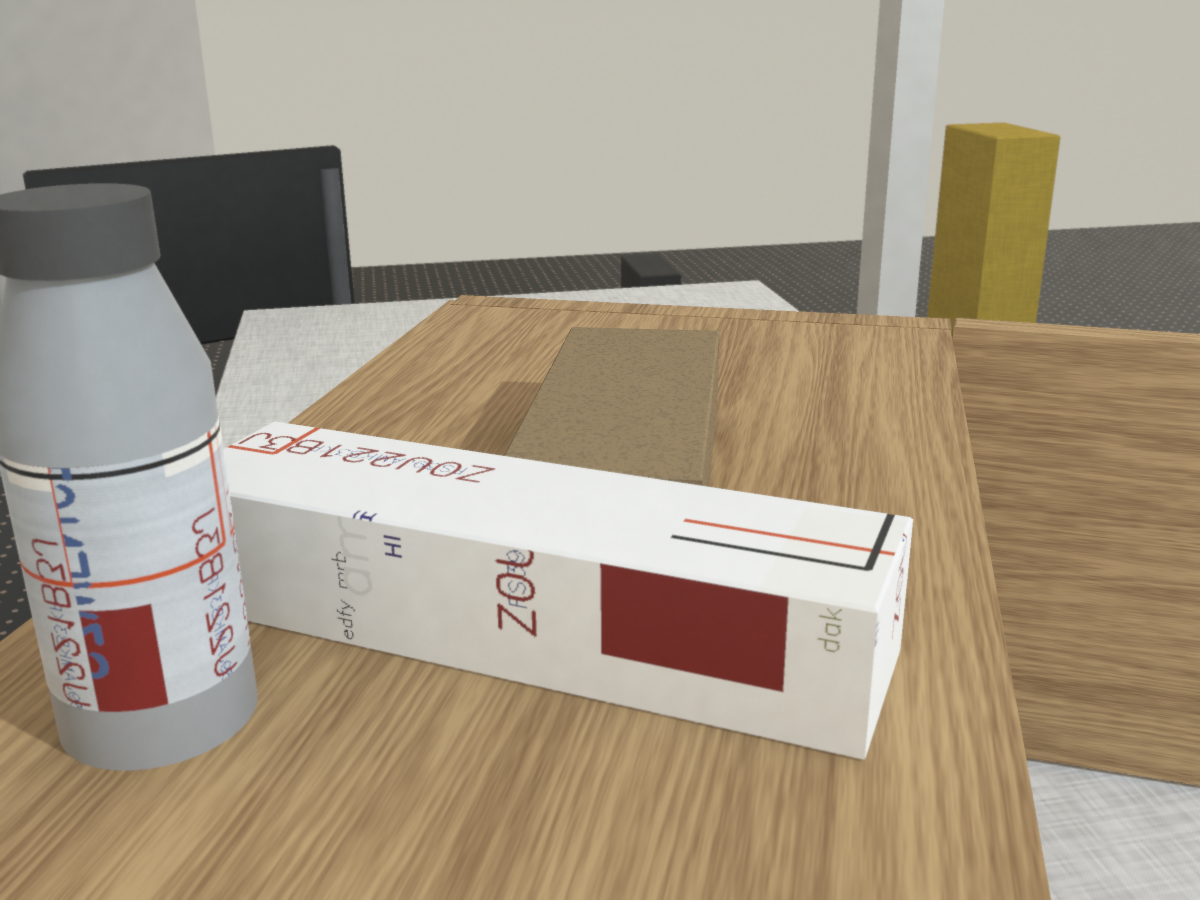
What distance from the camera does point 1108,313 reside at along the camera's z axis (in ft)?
12.960

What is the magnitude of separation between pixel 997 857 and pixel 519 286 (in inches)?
166.10

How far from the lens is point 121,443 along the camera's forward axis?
228 mm

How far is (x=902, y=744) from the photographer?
0.851ft

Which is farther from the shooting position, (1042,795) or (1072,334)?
(1042,795)

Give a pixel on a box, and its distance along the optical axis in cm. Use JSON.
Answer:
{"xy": [578, 579], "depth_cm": 26.5}

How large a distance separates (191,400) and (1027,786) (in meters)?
0.189

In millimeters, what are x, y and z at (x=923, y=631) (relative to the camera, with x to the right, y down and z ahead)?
(83, 47, 303)

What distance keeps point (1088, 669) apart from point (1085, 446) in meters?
0.123

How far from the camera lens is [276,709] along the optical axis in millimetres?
274

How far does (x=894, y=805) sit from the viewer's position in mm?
241

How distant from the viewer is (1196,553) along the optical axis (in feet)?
1.867

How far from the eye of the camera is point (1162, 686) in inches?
23.57

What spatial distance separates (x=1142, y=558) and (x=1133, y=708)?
86 millimetres

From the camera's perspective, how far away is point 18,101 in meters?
4.091

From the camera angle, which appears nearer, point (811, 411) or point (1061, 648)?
point (811, 411)

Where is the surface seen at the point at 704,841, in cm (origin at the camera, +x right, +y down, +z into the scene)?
(2.0, 7.7, 23.1)

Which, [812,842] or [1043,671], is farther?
[1043,671]
